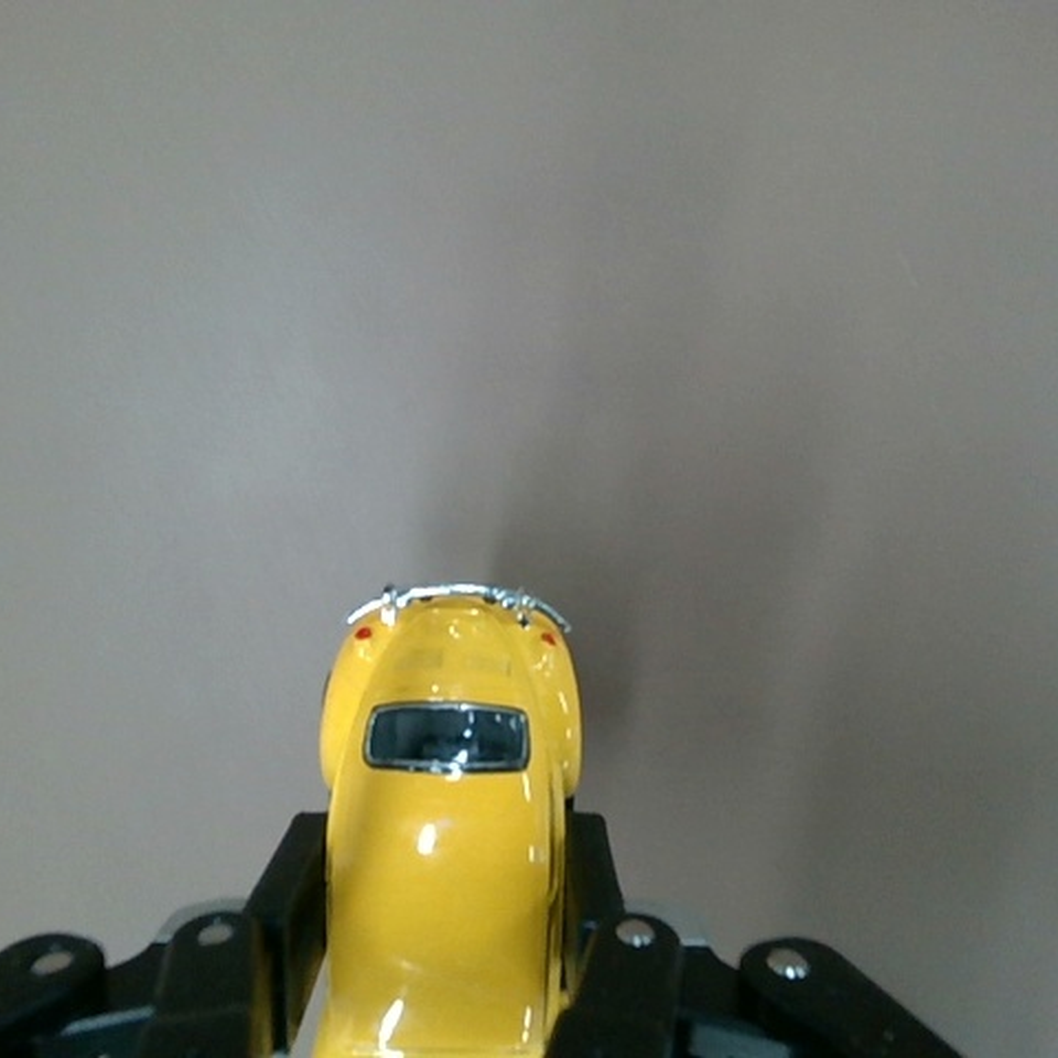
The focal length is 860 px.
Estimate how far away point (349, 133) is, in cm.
30.0
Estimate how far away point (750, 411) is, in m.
0.318
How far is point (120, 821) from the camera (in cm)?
31.5
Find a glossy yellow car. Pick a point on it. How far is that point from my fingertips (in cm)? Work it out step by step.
Where the fingertips would meet: pixel (447, 861), depth ≈ 16.4 cm
Glossy yellow car: pixel (452, 715), depth ≈ 13.8 cm
Forward = object depth − fingertip depth = 13.8 − 16.4 = -2.6 cm
Right of the fingertips ≈ 0.3 cm
Down from the fingertips ≈ -3.4 cm
Distance = √(forward² + right² + down²) = √((-2.6)² + 0.3² + (-3.4)²) = 4.3 cm
